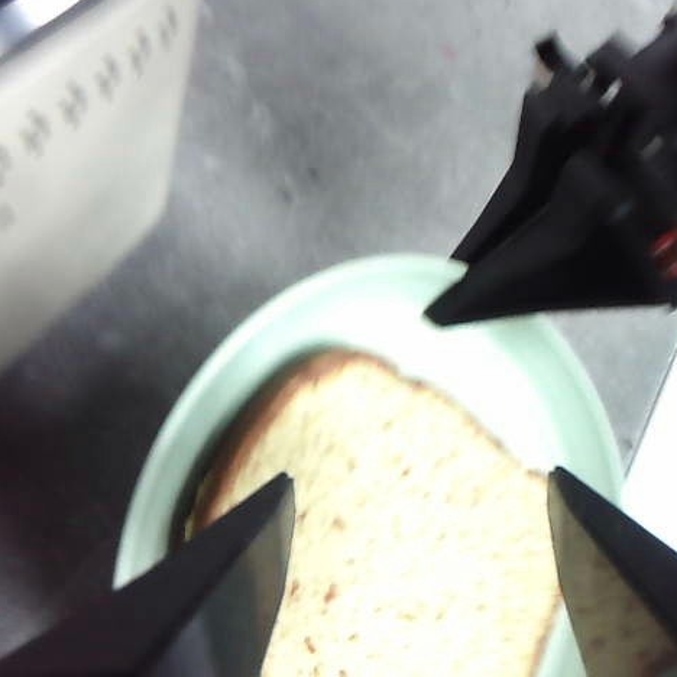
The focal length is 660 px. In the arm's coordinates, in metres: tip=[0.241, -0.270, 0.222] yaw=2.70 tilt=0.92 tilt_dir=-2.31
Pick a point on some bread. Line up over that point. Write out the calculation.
Bread: pixel (423, 572)
Spot straight below the gripper: (329, 558)
Gap right in the picture ~ 0.029 m
Gap up in the picture ~ -0.002 m
Picture right, in the arm's axes = (cos(yaw), sin(yaw)) = (cos(2.70), sin(2.70)) = (-0.904, 0.427)
Picture up, in the arm's axes = (-sin(yaw), cos(yaw)) = (-0.427, -0.904)
Move = gap right * picture right + gap up * picture up = 0.029 * (-0.904, 0.427) + (-0.002) * (-0.427, -0.904) = (-0.025, 0.014) m
Target = tip + move = (0.241, -0.270) + (-0.025, 0.014) = (0.216, -0.256) m
Distance to move = sqrt((-0.025)**2 + 0.014**2) = 0.029 m
Lined up before moving (within 0.02 m)? 0.029 >= 0.02, so no
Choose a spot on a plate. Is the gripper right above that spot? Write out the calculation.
Plate: pixel (514, 372)
Spot straight below the gripper: (329, 558)
Gap right in the picture ~ 0.074 m
Gap up in the picture ~ 0.077 m
Picture right, in the arm's axes = (cos(yaw), sin(yaw)) = (cos(2.70), sin(2.70)) = (-0.904, 0.427)
Picture up, in the arm's axes = (-sin(yaw), cos(yaw)) = (-0.427, -0.904)
Move = gap right * picture right + gap up * picture up = 0.074 * (-0.904, 0.427) + 0.077 * (-0.427, -0.904) = (-0.100, -0.038) m
Target = tip + move = (0.241, -0.270) + (-0.100, -0.038) = (0.141, -0.308) m
Distance to move = sqrt((-0.100)**2 + (-0.038)**2) = 0.107 m
Lined up (within 0.02 m)? 0.107 >= 0.02, so no
